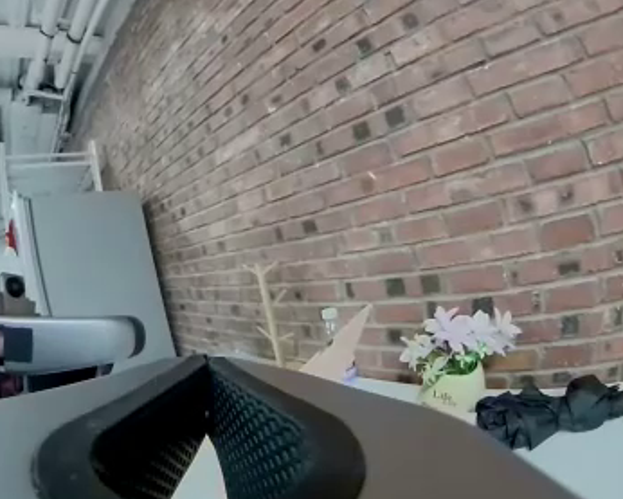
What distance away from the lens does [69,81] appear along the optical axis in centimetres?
107.3

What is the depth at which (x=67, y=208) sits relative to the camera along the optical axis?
741mm

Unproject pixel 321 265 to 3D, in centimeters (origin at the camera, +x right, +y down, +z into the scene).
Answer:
(2.6, 4.2, 73.6)

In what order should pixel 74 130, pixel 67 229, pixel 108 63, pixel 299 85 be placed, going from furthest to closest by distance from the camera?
pixel 74 130, pixel 108 63, pixel 67 229, pixel 299 85

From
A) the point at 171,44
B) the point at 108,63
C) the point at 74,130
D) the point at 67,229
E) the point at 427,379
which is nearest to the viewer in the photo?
the point at 427,379

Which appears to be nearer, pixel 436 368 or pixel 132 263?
pixel 436 368

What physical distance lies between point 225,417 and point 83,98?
2479 mm

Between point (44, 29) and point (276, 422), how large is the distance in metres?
1.799

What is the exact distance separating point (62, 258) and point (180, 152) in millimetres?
633

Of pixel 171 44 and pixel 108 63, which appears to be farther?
pixel 108 63

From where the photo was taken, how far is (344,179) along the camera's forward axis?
2.143 feet

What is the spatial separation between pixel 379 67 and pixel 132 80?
121.6 centimetres

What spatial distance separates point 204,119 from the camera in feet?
2.713

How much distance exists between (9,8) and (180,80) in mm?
1392

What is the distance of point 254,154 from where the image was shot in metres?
0.760

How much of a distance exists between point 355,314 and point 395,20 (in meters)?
0.677

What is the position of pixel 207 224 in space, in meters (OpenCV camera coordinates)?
(-0.368, -0.089, 0.929)

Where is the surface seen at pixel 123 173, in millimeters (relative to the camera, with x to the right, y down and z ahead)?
(-1024, -423, 1219)

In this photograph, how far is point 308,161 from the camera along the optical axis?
2.247 ft

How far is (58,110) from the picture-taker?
4.374 feet

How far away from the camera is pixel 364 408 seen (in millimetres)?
81

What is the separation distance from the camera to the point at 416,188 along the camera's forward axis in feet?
1.911
